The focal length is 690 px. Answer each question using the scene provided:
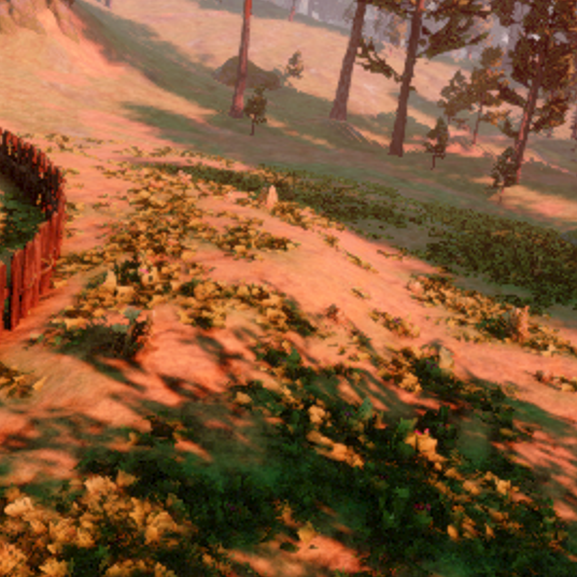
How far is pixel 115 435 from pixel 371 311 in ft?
23.5

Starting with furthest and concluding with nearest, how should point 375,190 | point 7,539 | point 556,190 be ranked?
point 556,190 > point 375,190 > point 7,539

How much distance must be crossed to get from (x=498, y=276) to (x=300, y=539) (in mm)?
15983

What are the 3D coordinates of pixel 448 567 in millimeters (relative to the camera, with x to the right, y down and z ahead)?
(1784, 2992, 7727)

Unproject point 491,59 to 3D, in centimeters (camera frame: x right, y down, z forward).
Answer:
(1765, -1990, 5635)

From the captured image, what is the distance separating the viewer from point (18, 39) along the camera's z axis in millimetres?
51149

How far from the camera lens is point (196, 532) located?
742 cm

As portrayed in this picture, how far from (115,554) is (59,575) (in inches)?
21.4

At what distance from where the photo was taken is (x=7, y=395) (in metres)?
9.63

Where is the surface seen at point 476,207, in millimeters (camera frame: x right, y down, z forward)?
(11185, -4859, 39404)

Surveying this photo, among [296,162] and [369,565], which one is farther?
[296,162]

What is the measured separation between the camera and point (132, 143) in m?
38.3

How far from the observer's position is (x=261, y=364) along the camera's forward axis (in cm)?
1102

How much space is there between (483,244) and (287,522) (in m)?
21.4

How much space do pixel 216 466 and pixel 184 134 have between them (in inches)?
1521

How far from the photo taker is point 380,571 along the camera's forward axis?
7.54m

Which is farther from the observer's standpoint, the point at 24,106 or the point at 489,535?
the point at 24,106

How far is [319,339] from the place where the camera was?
40.1 ft

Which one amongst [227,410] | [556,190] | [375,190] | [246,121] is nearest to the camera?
[227,410]

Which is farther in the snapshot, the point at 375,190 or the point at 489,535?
the point at 375,190

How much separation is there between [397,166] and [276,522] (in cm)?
4242

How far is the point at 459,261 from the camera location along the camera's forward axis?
907 inches

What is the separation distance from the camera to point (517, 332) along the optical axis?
50.2 feet
